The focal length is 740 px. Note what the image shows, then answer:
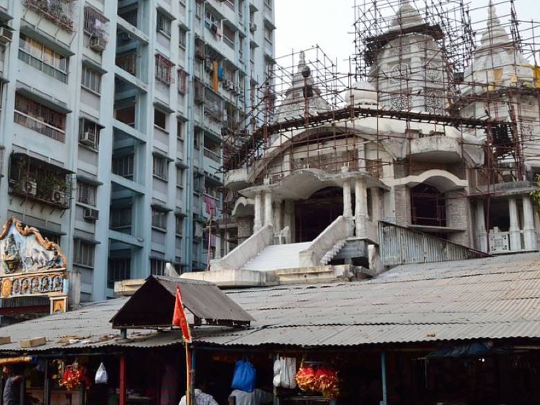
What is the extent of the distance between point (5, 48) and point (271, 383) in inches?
685

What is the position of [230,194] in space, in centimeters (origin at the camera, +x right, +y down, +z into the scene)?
(-190, -40, 3596)

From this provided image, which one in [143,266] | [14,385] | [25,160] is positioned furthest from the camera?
[143,266]

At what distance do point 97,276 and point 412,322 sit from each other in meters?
19.9

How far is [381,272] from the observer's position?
22.7 metres

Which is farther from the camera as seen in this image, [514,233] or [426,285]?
[514,233]

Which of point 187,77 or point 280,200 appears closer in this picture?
point 280,200

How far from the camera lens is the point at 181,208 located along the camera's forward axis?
36.4 m

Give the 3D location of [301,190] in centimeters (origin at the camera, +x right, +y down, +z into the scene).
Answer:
(121, -48, 2838)

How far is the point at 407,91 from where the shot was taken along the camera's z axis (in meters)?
30.8

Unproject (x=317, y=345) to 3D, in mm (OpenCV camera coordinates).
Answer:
(740, 2225, 11547)

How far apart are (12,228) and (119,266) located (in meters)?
12.4

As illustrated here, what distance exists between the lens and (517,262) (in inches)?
739

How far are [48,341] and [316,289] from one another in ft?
22.5

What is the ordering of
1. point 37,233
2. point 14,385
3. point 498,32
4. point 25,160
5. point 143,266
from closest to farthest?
1. point 14,385
2. point 37,233
3. point 25,160
4. point 143,266
5. point 498,32

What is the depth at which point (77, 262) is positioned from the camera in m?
29.1

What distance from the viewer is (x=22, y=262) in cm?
2153

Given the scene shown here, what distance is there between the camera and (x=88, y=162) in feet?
99.5

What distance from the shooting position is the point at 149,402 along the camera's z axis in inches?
611

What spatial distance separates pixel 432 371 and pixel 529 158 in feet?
73.1

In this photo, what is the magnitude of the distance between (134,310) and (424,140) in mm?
16497

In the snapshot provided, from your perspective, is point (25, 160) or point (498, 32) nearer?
point (25, 160)

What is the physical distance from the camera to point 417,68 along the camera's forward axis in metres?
36.0
